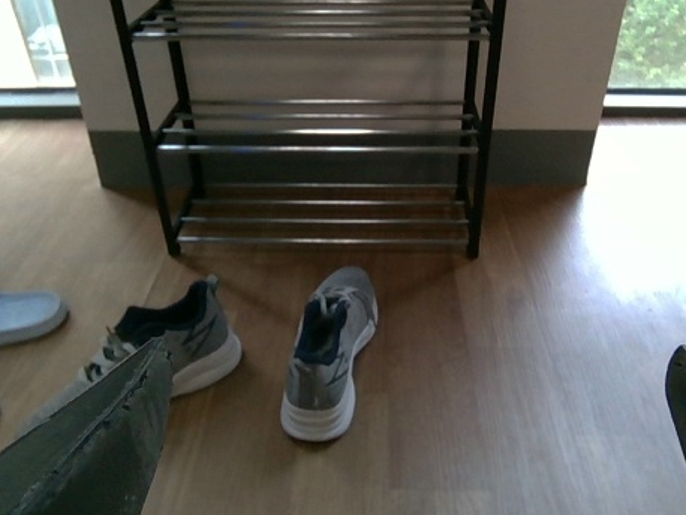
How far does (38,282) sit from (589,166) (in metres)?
1.053

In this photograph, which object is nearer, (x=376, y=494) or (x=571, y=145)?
(x=376, y=494)

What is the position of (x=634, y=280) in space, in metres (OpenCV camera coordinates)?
(0.461, 0.037, 0.922)

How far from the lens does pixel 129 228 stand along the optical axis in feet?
3.513

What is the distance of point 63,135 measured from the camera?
1371mm

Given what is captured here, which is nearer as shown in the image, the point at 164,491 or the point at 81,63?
the point at 164,491

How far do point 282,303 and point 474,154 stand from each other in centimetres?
47.8

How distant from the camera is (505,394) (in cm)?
75.4

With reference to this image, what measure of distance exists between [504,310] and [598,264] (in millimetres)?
211

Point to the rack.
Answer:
(318,56)

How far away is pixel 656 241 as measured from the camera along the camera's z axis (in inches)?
39.60

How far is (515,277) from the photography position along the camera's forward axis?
935mm

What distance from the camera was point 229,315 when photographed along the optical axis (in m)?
0.887

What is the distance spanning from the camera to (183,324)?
0.738 m

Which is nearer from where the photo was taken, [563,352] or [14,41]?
[563,352]

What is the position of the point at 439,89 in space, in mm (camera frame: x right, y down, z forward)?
(175, -304, 1056)

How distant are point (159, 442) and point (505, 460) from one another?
2.157 ft

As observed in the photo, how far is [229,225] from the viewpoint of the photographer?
42.87 inches
